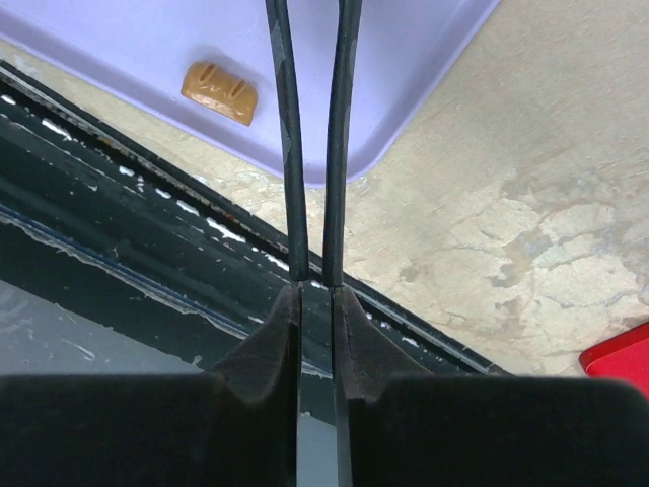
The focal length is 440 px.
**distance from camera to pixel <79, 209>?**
About 23.5 cm.

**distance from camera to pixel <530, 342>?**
About 33.1 cm.

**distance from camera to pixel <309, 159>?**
About 22.6 cm.

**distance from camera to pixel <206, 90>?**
About 18.3 cm.

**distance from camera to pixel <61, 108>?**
About 20.6 cm.

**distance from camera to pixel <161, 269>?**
About 26.2 cm.

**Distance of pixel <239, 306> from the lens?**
About 28.5 cm.

